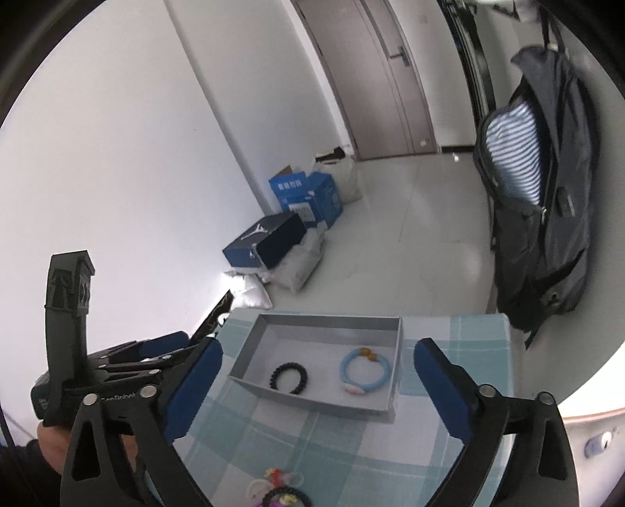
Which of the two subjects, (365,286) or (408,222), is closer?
(365,286)

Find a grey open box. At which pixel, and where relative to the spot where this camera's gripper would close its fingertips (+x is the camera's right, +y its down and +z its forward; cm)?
(395,374), offset (6.5, 5.4, 6.0)

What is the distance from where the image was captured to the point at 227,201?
1125 mm

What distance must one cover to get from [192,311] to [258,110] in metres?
1.229

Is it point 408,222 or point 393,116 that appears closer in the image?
point 408,222

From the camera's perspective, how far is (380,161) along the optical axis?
2.071 metres

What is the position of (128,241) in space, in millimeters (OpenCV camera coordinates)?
(-758, -115, 732)

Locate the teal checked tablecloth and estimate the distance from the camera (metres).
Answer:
(274, 425), 0.241 metres

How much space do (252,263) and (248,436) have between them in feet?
2.834

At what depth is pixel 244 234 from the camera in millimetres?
1170

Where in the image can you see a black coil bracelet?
(289, 377)

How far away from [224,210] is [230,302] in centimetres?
46.2

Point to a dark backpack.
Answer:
(543, 195)

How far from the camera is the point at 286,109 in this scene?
1440mm

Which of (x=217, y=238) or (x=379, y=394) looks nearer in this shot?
(x=379, y=394)

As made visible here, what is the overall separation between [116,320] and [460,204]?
1771 mm

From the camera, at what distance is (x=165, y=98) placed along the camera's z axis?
0.719 m

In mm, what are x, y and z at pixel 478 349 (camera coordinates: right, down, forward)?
(180, 89, 219)

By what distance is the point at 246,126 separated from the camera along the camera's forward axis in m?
1.174

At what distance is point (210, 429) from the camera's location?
254mm

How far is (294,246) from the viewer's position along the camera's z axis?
1.132 meters
